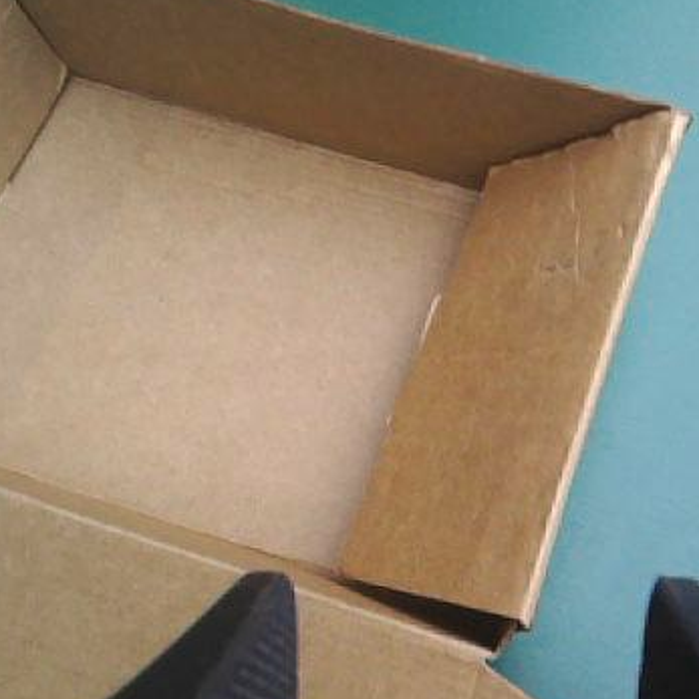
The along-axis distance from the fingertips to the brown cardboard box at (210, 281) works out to 31 cm.
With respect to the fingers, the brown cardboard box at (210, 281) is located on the left.
